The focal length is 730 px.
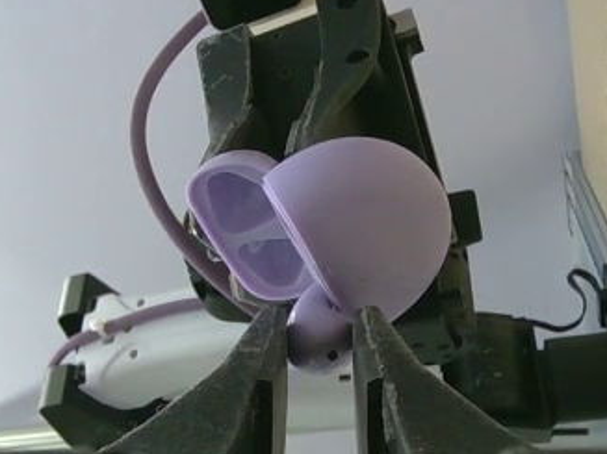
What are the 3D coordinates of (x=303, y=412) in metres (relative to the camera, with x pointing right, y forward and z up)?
(0.000, 0.520, -0.133)

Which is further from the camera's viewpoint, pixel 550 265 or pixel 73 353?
pixel 550 265

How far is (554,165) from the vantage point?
0.746 meters

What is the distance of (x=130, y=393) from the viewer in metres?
0.451

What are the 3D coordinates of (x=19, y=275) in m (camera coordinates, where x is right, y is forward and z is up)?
(-0.354, 0.918, -0.060)

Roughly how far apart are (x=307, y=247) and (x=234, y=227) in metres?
0.026

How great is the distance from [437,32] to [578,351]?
343 millimetres

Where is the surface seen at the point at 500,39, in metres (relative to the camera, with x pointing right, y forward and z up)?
(0.188, 0.694, 0.179)

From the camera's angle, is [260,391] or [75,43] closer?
[260,391]

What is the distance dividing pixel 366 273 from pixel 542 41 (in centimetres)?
61.0

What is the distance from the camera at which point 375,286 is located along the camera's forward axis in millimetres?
149

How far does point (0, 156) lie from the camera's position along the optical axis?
84.0cm

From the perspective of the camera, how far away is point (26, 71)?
0.786m

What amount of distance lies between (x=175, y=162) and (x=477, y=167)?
0.328 meters

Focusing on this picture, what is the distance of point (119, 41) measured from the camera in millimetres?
755

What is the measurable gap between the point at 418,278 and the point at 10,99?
75.3 cm

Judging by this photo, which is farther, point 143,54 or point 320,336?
point 143,54

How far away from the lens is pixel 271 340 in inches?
4.68

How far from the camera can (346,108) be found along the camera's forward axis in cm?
21.1

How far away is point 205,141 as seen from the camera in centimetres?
79.5

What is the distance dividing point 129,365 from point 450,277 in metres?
0.197

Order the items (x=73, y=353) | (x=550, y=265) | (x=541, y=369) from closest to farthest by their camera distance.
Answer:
(x=73, y=353) → (x=541, y=369) → (x=550, y=265)

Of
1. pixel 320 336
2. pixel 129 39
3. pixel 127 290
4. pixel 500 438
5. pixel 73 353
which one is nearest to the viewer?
pixel 500 438
